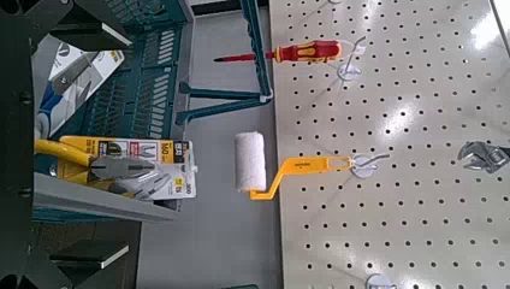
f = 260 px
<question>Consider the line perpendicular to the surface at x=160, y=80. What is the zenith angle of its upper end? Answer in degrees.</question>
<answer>3 degrees</answer>
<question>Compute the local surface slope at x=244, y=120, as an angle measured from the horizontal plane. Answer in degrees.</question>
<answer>0 degrees</answer>
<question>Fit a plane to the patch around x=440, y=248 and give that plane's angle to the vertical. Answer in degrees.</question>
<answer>89 degrees</answer>
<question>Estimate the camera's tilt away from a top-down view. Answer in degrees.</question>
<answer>19 degrees</answer>
